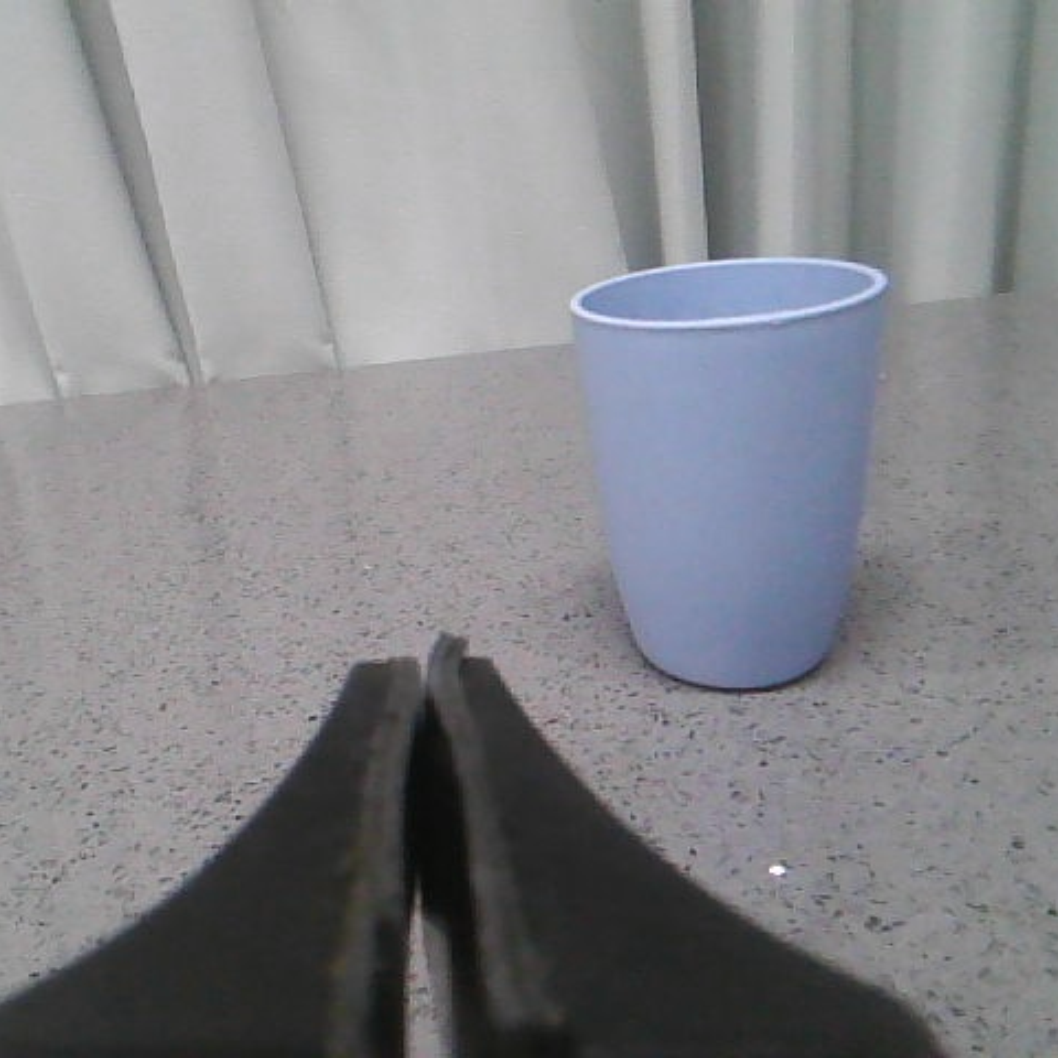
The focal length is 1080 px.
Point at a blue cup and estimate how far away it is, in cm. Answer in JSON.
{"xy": [730, 468], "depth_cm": 26.1}
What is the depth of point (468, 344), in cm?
68.0
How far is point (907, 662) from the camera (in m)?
0.299
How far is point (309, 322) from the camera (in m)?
0.674
